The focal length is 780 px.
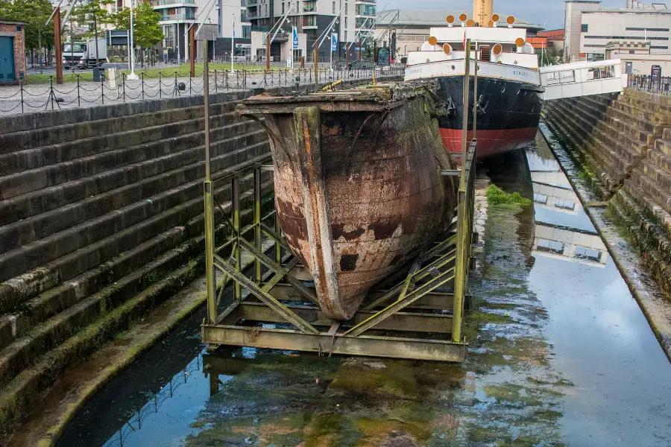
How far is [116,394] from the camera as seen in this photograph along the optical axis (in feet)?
34.0

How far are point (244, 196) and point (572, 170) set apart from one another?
56.4 ft

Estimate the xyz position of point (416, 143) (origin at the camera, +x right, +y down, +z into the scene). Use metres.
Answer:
(1.28, -1.27, 12.34)

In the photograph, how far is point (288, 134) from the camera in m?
10.8

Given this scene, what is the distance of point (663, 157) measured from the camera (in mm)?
20266

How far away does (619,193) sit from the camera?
893 inches

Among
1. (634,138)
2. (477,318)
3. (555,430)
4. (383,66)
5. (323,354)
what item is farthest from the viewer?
(383,66)

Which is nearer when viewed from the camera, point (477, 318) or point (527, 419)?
point (527, 419)

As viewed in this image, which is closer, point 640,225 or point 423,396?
point 423,396

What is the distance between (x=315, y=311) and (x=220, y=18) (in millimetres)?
64948

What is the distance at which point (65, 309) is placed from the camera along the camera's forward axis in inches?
441

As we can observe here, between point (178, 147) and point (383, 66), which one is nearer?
point (178, 147)

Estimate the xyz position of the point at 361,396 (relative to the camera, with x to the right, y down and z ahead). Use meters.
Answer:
(0.33, 2.24, 10.11)

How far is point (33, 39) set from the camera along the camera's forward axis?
43688 mm

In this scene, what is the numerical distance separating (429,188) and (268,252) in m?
6.11

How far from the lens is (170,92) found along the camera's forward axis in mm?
21312

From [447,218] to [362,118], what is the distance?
4.96 meters

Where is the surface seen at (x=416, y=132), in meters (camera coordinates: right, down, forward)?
(1.30, -1.45, 12.53)

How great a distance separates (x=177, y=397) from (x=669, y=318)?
8384mm

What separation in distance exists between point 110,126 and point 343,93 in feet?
15.6

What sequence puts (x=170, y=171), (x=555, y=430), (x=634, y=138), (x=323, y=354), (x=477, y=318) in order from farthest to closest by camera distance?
(x=634, y=138) → (x=170, y=171) → (x=477, y=318) → (x=323, y=354) → (x=555, y=430)

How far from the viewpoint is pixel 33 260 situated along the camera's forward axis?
11.0m

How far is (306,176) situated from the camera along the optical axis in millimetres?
10781
